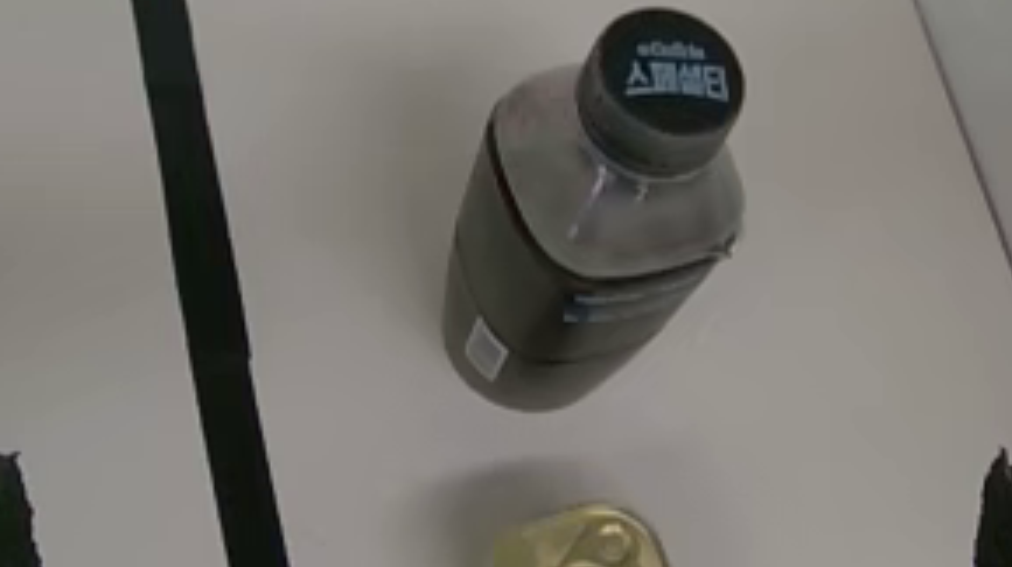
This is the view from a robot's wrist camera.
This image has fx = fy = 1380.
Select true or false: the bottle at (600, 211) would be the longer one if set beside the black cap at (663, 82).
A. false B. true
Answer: B
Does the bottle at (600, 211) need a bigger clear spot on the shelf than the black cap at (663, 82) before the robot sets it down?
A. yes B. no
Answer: A
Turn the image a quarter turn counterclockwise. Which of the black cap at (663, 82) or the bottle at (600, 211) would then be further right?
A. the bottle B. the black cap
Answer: A
